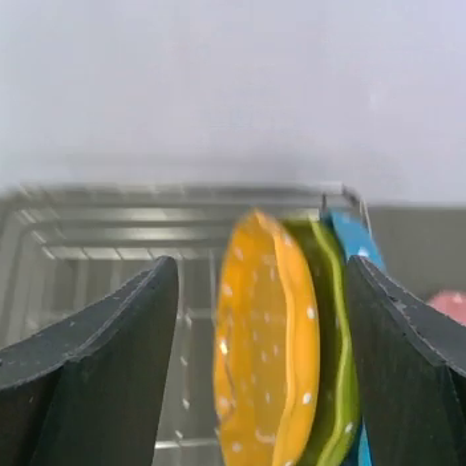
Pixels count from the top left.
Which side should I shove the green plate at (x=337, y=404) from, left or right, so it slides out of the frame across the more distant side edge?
right
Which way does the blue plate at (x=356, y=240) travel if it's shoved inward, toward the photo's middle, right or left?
left
